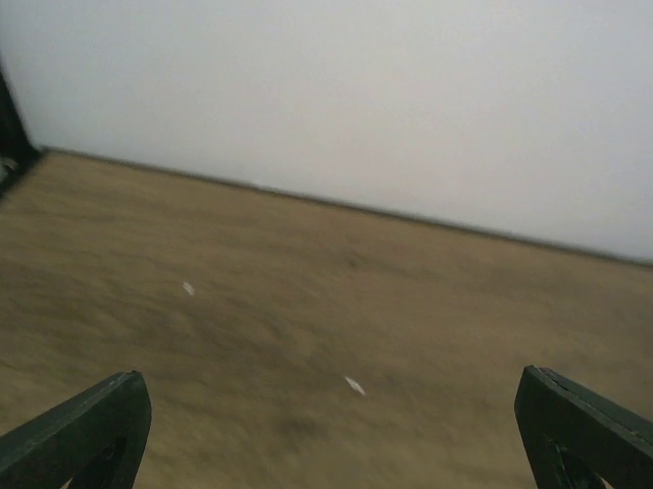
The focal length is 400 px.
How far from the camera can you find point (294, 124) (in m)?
0.47

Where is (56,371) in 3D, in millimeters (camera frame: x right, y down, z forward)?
(-216, 97, 312)

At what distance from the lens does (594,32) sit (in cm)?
37.2

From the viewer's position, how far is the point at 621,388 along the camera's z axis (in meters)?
0.41

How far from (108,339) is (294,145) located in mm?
290

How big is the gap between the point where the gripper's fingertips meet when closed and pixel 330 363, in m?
0.28

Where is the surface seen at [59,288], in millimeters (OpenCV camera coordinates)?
(-247, 37, 361)

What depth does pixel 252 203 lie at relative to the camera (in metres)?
0.49

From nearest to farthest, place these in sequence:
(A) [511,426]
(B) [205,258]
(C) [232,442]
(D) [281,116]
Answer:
1. (C) [232,442]
2. (A) [511,426]
3. (B) [205,258]
4. (D) [281,116]

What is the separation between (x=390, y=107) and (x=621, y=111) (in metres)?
0.25

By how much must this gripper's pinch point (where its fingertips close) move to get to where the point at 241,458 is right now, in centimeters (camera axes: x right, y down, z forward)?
(-6.7, 12.3, 20.0)

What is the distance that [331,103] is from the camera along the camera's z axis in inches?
17.42

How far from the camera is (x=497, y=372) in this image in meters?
0.39

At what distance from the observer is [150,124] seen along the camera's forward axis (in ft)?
1.56

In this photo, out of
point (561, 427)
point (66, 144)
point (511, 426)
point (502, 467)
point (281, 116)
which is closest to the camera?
point (561, 427)

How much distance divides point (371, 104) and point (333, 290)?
20.9 centimetres

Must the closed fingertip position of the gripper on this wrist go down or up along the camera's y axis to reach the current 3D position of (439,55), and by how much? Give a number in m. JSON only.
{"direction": "up", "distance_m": 0.228}

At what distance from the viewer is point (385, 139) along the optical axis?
0.47 metres

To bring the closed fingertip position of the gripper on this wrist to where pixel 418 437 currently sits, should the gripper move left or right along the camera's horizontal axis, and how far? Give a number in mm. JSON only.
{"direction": "right", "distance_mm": 73}

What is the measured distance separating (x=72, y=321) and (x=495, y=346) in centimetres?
40.3

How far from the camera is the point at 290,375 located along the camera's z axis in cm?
34.9

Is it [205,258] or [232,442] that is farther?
[205,258]

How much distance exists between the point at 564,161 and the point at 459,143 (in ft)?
0.43

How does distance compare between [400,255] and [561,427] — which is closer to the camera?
[561,427]

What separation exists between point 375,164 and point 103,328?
34.5cm

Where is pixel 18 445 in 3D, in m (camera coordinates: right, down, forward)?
(-0.047, 0.030, 0.060)

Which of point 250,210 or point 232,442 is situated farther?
point 250,210
